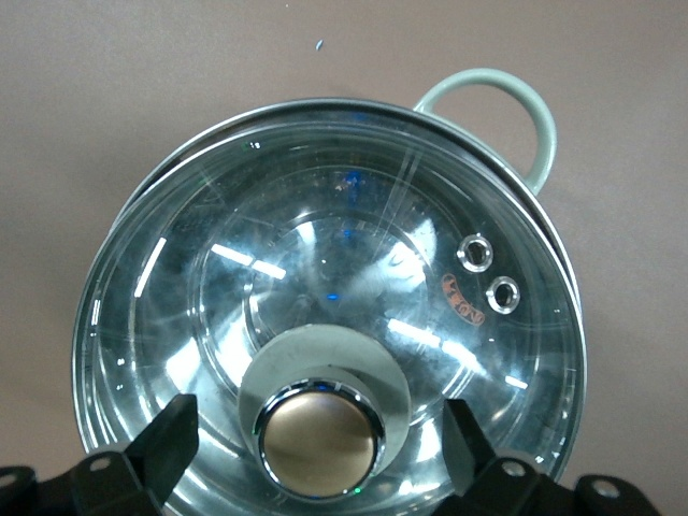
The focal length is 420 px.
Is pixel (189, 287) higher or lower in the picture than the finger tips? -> higher
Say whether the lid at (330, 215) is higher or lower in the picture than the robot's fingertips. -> higher
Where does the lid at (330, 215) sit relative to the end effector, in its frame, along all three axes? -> right by 0 mm, then up by 83 mm, then forward by 91 mm
